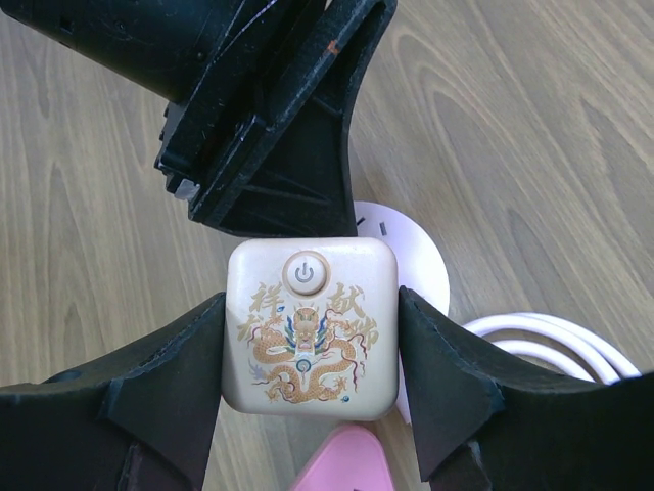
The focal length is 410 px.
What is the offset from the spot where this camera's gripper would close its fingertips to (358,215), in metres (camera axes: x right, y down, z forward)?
(0.021, -0.037, 0.070)

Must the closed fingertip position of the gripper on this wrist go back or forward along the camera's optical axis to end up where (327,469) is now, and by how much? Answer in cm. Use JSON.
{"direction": "forward", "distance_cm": 2.8}

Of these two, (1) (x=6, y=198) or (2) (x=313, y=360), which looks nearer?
(2) (x=313, y=360)

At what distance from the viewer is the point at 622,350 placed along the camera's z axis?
19.9 cm

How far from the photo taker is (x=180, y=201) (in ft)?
0.918

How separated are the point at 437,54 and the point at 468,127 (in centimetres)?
6.3

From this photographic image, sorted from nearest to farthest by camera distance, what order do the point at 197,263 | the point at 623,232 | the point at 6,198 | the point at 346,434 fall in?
the point at 346,434 → the point at 623,232 → the point at 197,263 → the point at 6,198

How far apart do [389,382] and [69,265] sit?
25.7 cm

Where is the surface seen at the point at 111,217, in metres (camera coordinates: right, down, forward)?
(-0.156, -0.022, 0.287)

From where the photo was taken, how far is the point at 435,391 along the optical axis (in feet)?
0.314

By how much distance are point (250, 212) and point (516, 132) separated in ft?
0.588

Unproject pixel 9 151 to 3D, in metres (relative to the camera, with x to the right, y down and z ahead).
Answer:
(-0.263, -0.079, 0.329)

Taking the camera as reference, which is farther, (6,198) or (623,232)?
(6,198)

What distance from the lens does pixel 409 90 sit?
10.78 inches

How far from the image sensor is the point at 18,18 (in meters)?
0.117

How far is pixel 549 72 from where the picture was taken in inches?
10.14

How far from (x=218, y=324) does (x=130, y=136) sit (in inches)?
9.50

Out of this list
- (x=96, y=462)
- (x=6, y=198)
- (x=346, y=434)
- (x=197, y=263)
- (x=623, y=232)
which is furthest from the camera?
(x=6, y=198)

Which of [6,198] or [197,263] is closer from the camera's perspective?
[197,263]

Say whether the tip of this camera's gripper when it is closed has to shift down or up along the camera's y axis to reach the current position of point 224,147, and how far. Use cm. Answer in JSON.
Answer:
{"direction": "up", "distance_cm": 5.3}

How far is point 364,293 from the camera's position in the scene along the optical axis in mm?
128

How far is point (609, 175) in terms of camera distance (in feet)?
0.750

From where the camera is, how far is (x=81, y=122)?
0.325m

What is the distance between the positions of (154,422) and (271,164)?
97mm

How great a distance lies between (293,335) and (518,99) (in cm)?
22.1

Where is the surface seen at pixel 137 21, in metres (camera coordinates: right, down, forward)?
(-0.055, -0.064, 0.114)

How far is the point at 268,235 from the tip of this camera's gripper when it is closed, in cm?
4.2
